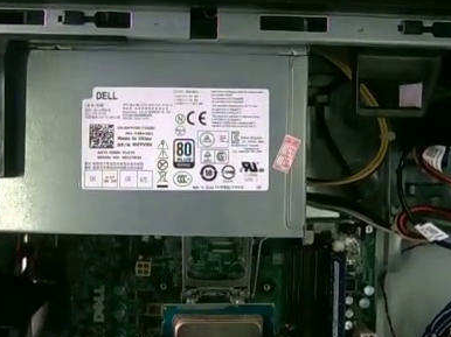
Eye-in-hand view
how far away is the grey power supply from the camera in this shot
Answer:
19.2 centimetres.
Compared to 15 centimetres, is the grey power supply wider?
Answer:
No.
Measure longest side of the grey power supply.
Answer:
11.4 centimetres.
